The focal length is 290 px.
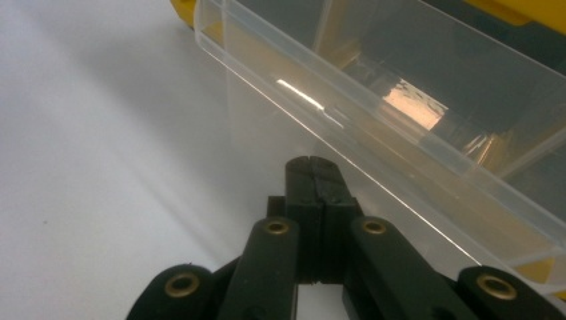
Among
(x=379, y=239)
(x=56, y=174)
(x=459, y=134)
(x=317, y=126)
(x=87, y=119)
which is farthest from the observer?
(x=459, y=134)

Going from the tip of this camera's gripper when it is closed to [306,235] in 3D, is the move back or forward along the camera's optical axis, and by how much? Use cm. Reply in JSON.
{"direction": "back", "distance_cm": 3.6}

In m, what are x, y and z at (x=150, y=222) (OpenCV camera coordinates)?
(-0.070, 0.033, 0.154)

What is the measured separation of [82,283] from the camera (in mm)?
134

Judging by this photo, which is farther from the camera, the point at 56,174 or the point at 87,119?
the point at 87,119

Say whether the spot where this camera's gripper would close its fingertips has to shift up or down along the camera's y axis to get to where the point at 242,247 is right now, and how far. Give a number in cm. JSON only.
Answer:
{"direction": "down", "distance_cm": 4.0}

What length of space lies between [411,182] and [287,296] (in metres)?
0.047

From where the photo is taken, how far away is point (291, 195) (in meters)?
0.081

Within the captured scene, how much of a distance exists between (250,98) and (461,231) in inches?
3.21

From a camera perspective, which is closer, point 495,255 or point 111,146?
point 495,255

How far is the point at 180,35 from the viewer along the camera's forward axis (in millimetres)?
239

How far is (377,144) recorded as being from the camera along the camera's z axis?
0.077m

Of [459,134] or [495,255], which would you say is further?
[459,134]

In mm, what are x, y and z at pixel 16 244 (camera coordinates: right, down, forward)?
(-129, 41, 140)

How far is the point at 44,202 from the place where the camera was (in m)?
0.153

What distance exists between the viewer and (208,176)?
17.3cm

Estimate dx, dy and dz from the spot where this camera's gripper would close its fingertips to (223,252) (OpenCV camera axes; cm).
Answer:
(-3.9, 4.2, 3.8)

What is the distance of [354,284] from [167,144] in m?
0.150

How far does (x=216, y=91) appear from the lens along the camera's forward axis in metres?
0.211

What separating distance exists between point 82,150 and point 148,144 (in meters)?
0.038

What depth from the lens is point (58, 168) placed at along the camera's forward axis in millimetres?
164

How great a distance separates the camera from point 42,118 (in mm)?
180

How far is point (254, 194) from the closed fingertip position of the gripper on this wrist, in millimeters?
65

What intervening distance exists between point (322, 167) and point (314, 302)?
8.3cm

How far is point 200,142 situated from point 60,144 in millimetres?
82

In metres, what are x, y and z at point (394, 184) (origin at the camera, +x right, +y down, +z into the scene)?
(0.031, 0.007, 0.081)

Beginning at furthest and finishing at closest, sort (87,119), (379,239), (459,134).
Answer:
1. (459,134)
2. (87,119)
3. (379,239)
